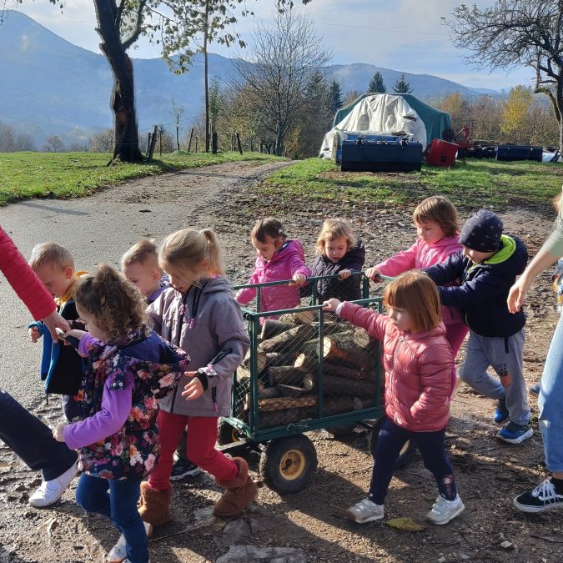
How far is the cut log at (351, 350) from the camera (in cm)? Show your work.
Opposite edges: (323, 343), (372, 357)
Physical size ≈ 29.2 cm
Apparent size = √((372 - 323)² + (357 - 343)²) = 51 px
Focal length ≈ 630 px
Depth = focal length × physical size / apparent size = 630 × 29.2 / 51 = 360.7 cm
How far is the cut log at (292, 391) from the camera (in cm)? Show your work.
Opposite edges: (272, 388), (312, 393)
Physical size ≈ 21.5 cm
Apparent size = √((312 - 272)² + (393 - 388)²) = 40 px
Depth = focal length × physical size / apparent size = 630 × 21.5 / 40 = 338.6 cm
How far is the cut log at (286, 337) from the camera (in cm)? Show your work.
Opposite edges: (259, 348), (314, 328)
Physical size ≈ 32.7 cm
Apparent size = √((314 - 259)² + (348 - 328)²) = 59 px
Depth = focal length × physical size / apparent size = 630 × 32.7 / 59 = 349.2 cm
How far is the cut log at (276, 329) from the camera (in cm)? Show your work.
Opposite edges: (259, 339), (292, 325)
Physical size ≈ 20.3 cm
Apparent size = √((292 - 259)² + (339 - 325)²) = 36 px
Depth = focal length × physical size / apparent size = 630 × 20.3 / 36 = 355.2 cm
